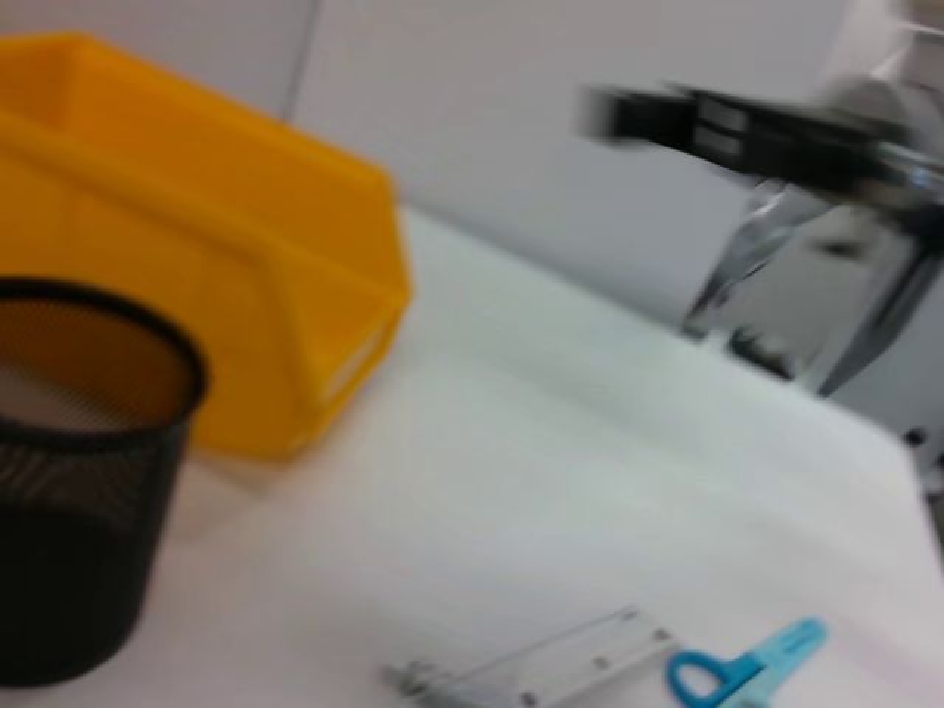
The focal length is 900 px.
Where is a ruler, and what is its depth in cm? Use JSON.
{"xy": [561, 665], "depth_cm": 37.6}
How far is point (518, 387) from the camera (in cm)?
58.0
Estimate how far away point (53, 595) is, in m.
0.27
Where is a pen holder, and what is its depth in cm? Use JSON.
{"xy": [74, 472], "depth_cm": 24.4}
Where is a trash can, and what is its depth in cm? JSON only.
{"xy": [74, 561], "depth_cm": 26.4}
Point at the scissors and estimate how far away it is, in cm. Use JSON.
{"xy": [745, 668], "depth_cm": 41.1}
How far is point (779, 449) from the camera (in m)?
0.65
